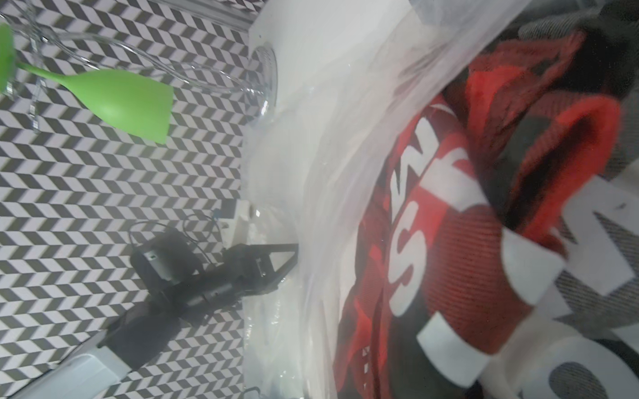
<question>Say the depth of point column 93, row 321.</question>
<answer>636mm from the camera.</answer>
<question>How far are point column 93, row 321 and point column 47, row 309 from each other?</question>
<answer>approx 76mm</answer>
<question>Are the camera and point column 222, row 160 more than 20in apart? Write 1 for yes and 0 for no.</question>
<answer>1</answer>
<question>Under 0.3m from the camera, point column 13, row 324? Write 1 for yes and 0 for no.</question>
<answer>0</answer>
